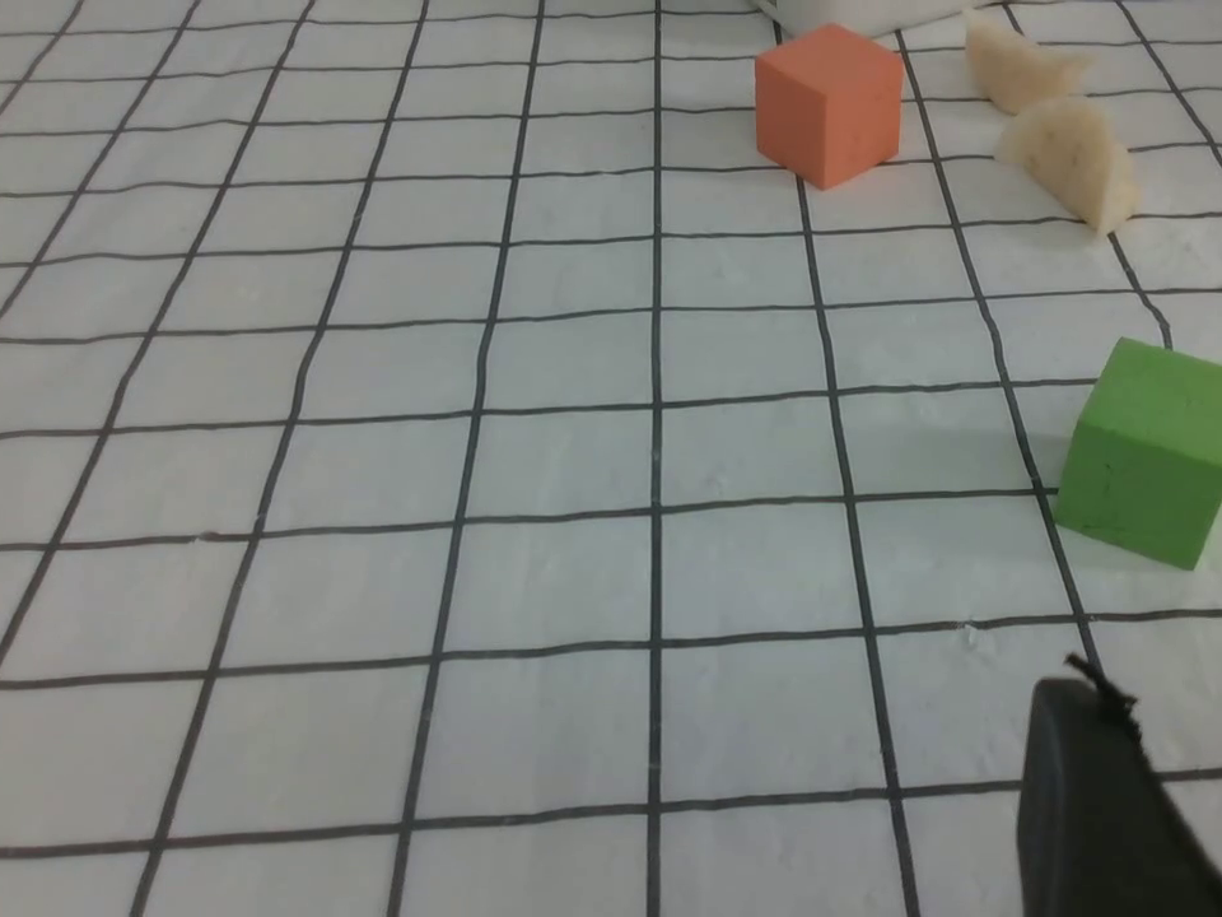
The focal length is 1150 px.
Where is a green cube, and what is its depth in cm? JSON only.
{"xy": [1157, 451], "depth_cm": 25.7}
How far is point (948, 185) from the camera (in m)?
0.397
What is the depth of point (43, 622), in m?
0.264
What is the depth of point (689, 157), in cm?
41.0
